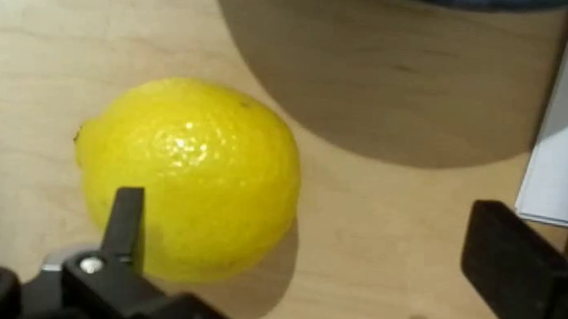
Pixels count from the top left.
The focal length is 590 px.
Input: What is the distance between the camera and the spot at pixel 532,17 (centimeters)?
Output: 24.8 cm.
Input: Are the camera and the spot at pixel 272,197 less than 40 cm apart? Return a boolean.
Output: True
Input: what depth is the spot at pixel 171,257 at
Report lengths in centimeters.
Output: 18.4 cm.
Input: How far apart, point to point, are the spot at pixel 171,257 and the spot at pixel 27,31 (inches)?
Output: 4.0 in.
